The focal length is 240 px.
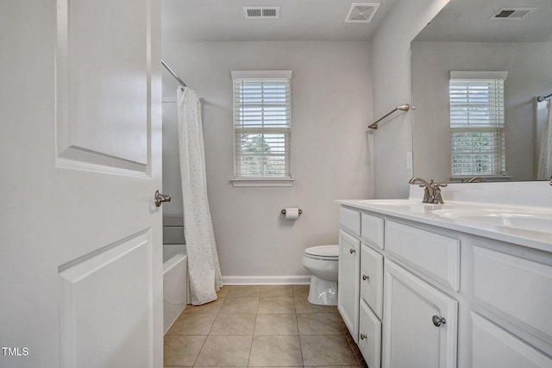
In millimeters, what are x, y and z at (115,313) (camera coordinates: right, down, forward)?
(-399, 321, 600)

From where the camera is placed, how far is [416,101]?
1.63 meters

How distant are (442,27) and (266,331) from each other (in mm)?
2177

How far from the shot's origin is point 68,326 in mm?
449

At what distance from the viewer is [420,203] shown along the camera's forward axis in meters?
1.42

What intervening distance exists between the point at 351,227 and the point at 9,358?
4.63 feet

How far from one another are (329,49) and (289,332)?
2.52 metres

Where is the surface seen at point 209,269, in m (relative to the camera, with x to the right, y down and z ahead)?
(-0.60, 0.76, 2.16)

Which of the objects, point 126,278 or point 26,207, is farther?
point 126,278

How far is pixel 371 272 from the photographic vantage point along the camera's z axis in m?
1.19

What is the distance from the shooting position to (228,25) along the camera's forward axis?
7.18 ft

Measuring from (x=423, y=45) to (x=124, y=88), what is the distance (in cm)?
175

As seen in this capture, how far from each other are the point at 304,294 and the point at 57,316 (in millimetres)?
2039

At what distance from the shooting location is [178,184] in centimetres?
244

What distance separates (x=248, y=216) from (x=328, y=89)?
4.99 ft

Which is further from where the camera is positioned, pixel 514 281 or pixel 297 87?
pixel 297 87

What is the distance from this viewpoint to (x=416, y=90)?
1.62m

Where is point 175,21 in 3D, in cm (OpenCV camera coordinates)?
(-89, -143, 213)

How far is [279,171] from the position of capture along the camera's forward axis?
2451 millimetres

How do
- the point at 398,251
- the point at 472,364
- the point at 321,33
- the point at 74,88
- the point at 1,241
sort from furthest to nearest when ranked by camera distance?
1. the point at 321,33
2. the point at 398,251
3. the point at 472,364
4. the point at 74,88
5. the point at 1,241

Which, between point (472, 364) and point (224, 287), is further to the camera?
point (224, 287)

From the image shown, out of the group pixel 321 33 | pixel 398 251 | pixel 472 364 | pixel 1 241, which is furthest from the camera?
pixel 321 33

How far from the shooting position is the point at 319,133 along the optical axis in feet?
8.03
